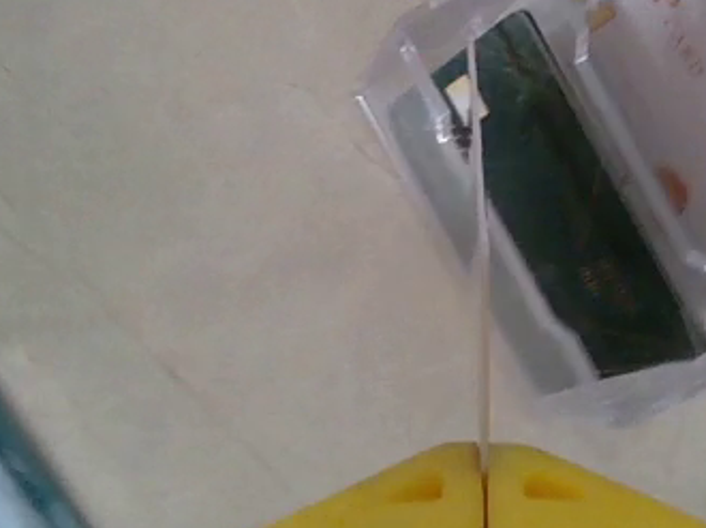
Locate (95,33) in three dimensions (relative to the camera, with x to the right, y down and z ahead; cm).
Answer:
(-7.1, -6.4, 23.8)

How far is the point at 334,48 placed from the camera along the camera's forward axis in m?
0.229

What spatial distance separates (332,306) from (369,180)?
0.036m

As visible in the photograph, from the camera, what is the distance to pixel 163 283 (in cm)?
24.1

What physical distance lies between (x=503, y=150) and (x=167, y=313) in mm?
106

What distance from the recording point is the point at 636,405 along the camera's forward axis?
225mm

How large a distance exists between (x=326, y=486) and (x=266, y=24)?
128 mm

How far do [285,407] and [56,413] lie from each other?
0.208 feet

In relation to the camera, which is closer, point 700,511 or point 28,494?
point 700,511

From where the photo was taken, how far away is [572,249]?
19.2cm

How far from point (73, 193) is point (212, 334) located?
0.179ft

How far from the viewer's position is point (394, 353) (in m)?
0.234

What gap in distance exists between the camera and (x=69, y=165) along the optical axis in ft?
0.795

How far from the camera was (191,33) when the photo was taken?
234 mm

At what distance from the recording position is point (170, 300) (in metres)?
0.241

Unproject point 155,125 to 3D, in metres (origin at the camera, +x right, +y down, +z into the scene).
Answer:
(-0.054, -0.039, 0.238)

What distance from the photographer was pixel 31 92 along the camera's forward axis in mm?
242

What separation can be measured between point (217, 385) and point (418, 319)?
0.058 meters

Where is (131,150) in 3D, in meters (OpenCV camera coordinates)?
(-0.060, -0.032, 0.239)
